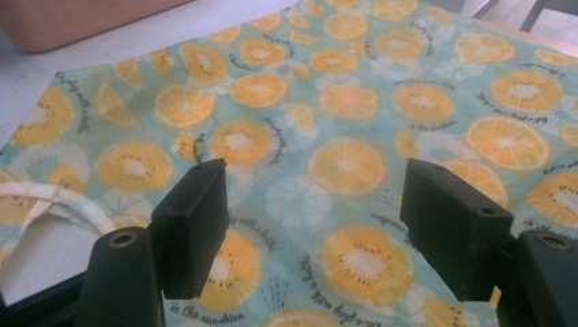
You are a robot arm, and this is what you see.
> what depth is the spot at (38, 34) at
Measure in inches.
13
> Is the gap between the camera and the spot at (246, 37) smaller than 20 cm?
no
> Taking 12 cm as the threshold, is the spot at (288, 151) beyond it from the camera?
yes
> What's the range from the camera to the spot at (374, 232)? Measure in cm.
17
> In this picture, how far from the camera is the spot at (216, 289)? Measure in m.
0.15
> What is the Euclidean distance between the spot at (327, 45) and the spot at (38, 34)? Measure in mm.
311
